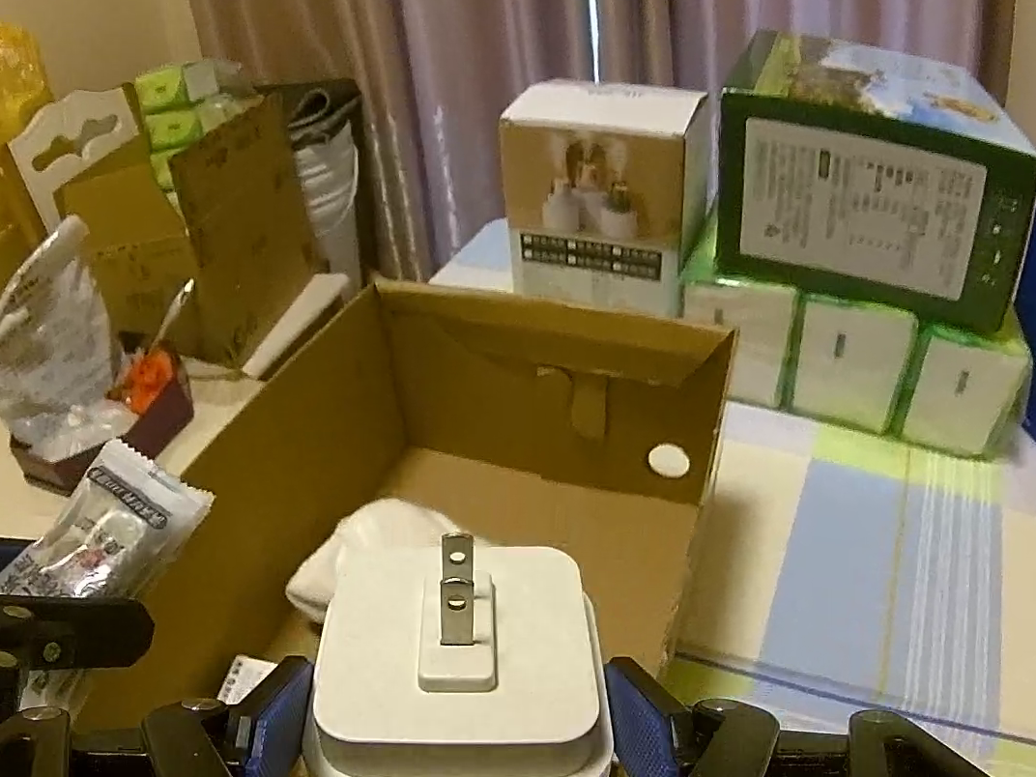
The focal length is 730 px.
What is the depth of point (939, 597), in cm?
35.6
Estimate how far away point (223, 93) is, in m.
1.196
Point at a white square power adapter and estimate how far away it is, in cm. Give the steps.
Location: (457, 704)
Endpoints: (314, 681), (603, 681)
Span in the image = 603 - 314 = 289 px
Actual span: about 5.0 cm
Depth = focal length * actual span / span in the image = 730 * 5.0 / 289 = 12.6 cm
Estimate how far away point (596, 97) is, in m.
0.475
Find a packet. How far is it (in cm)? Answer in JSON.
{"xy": [129, 515], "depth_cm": 19.2}
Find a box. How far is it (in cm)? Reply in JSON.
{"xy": [871, 175], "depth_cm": 34.5}
